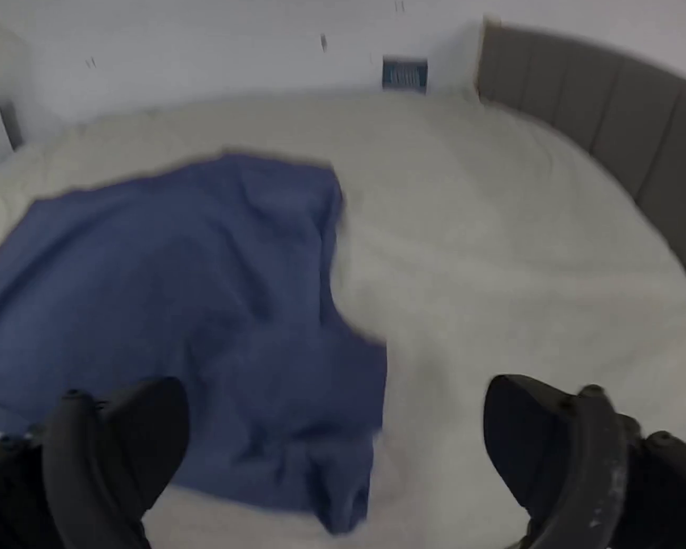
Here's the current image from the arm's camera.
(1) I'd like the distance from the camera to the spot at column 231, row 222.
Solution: 359 millimeters.
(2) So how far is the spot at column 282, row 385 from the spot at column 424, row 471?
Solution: 127 millimeters.
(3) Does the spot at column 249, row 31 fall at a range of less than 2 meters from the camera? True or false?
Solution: True.
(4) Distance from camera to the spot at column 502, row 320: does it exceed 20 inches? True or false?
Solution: False.
